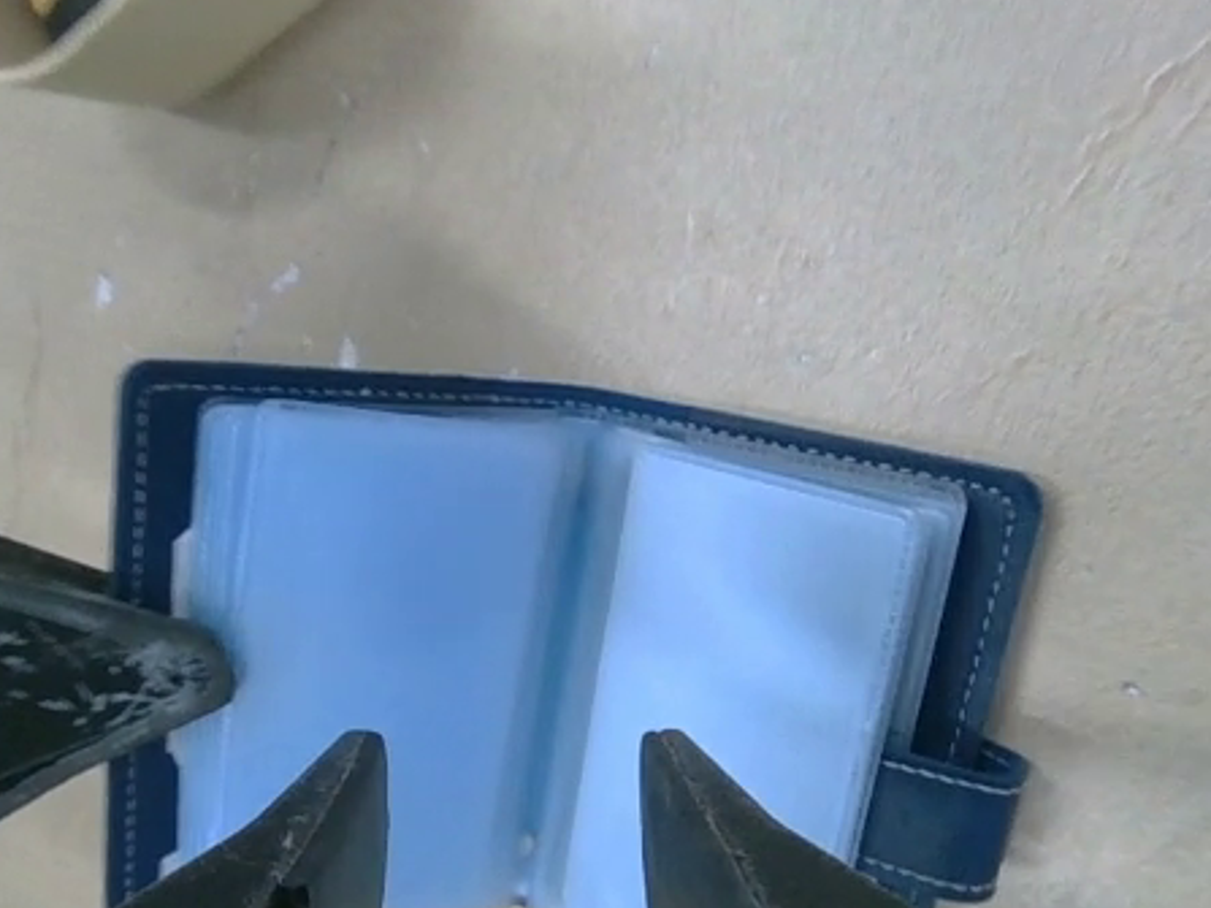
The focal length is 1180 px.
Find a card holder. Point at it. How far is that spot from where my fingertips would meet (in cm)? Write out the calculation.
Where the fingertips would meet: pixel (510, 752), depth ≈ 15.0 cm
Card holder: pixel (513, 573), depth ≈ 20.5 cm
Forward = object depth - fingertip depth = 20.5 - 15.0 = 5.5 cm
Right of the fingertips ≈ 0.0 cm
Down from the fingertips ≈ -2.5 cm
Total distance = √(forward² + right² + down²) = √(5.5² + 0.0² + (-2.5)²) = 6.0 cm
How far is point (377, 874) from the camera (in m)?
0.131
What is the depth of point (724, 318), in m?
0.194
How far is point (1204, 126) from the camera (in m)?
0.155
